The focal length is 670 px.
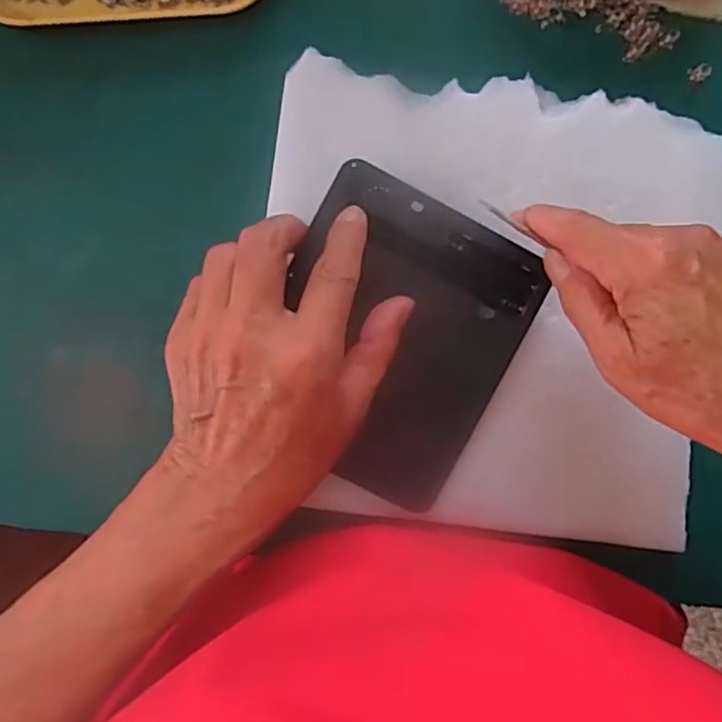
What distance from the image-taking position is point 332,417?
0.27 meters

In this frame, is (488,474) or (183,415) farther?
(488,474)

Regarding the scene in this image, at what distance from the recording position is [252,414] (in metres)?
0.27

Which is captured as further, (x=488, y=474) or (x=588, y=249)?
(x=488, y=474)

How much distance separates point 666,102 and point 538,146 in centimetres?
7.2

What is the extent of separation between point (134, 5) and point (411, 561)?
28.9cm

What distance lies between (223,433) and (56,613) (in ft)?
0.31

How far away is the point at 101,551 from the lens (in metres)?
0.28

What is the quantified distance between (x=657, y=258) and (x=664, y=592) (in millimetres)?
206

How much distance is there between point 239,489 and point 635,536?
198 mm

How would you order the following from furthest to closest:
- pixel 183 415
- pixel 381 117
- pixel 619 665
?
pixel 381 117, pixel 183 415, pixel 619 665

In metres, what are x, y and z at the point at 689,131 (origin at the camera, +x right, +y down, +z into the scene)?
(0.168, -0.117, 0.321)

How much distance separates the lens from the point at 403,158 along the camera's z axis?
1.041 ft

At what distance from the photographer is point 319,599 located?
0.906 feet

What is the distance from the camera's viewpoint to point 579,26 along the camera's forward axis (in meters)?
0.32

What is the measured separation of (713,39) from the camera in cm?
32.6

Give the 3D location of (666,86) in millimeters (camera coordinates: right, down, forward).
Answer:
(157, -141, 323)

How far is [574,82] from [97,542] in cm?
30.7

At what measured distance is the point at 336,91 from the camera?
316 mm

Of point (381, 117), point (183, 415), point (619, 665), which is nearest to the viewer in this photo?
point (619, 665)

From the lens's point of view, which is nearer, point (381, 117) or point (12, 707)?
point (12, 707)

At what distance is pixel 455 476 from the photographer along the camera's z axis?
13.04 inches

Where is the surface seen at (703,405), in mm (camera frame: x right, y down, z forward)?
(122, 15, 230)
